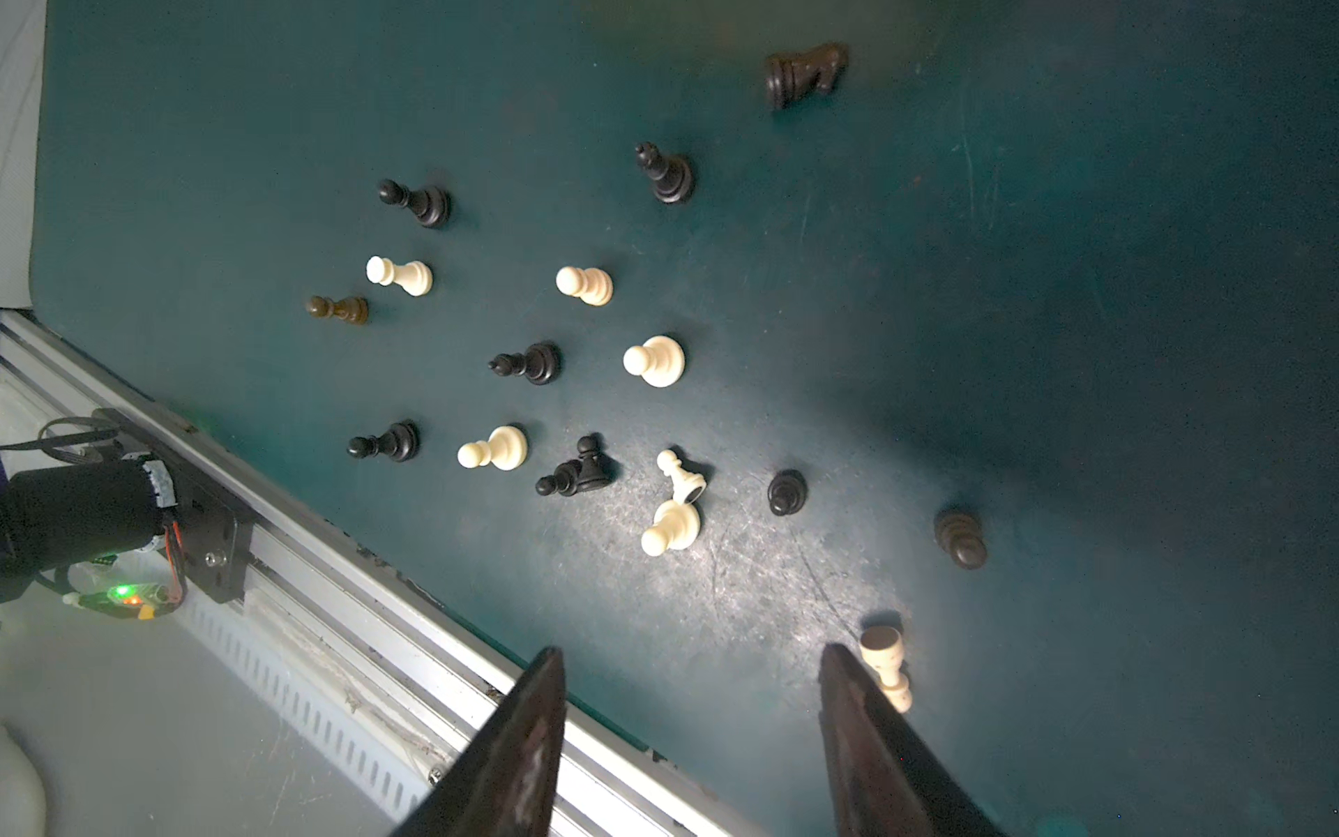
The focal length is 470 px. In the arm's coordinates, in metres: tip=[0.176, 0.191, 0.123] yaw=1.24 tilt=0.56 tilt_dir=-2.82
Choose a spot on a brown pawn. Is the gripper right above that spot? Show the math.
Brown pawn: at (351, 309)
Going straight down, the gripper lands at: (775, 531)
Error right in the picture ≈ -0.245 m
Error up in the picture ≈ 0.101 m
Picture right, in the arm's axes = (cos(yaw), sin(yaw)) = (cos(1.24), sin(1.24)) = (0.325, 0.946)
Picture up, in the arm's axes = (-sin(yaw), cos(yaw)) = (-0.946, 0.325)
Move = error right · picture right + error up · picture up = -0.245 · (0.325, 0.946) + 0.101 · (-0.946, 0.325) = (-0.175, -0.199) m
Target = tip + move = (0.176, 0.191) + (-0.175, -0.199) = (0.001, -0.008) m
Distance to move = √((-0.175)² + (-0.199)²) = 0.265 m
Lined up (within 0.02 m)? 0.265 ≥ 0.02, so no
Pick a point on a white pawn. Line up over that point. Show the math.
White pawn: at (411, 274)
Going straight down, the gripper lands at: (775, 531)
Error right in the picture ≈ -0.195 m
Error up in the picture ≈ 0.116 m
Picture right, in the arm's axes = (cos(yaw), sin(yaw)) = (cos(1.24), sin(1.24)) = (0.325, 0.946)
Picture up, in the arm's axes = (-sin(yaw), cos(yaw)) = (-0.946, 0.325)
Move = error right · picture right + error up · picture up = -0.195 · (0.325, 0.946) + 0.116 · (-0.946, 0.325) = (-0.173, -0.147) m
Target = tip + move = (0.176, 0.191) + (-0.173, -0.147) = (0.003, 0.044) m
Distance to move = √((-0.173)² + (-0.147)²) = 0.227 m
Lined up to begin with (within 0.02 m)? 0.227 ≥ 0.02, so no
